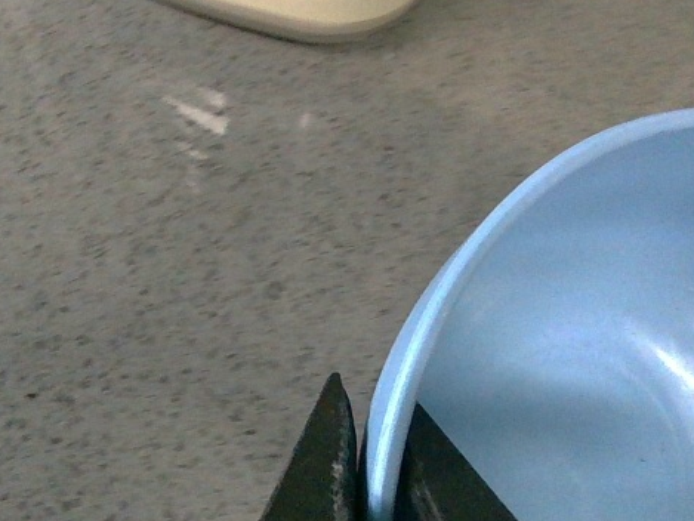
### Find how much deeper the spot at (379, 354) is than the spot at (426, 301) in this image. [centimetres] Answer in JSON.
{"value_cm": 10.7}

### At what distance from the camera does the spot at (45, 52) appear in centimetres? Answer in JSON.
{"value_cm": 22.1}

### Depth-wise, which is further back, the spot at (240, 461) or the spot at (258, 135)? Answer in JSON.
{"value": "spot at (258, 135)"}

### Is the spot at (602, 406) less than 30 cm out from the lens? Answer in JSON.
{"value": true}

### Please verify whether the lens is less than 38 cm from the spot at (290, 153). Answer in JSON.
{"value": true}

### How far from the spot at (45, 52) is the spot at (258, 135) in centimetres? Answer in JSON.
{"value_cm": 9.0}

